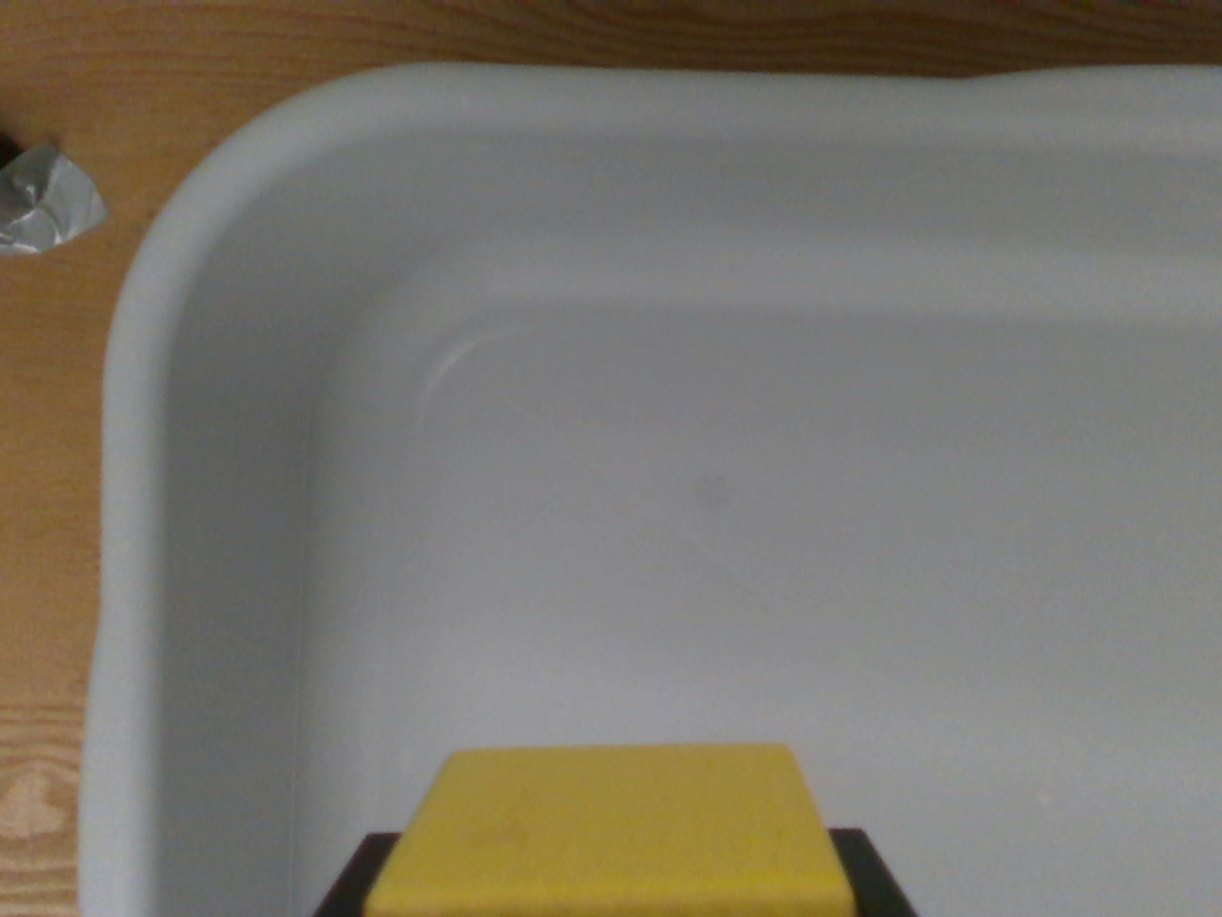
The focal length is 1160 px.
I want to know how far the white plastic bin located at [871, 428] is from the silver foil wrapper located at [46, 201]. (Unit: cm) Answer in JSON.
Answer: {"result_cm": 31.6}
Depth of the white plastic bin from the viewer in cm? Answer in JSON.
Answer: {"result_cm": 42.6}
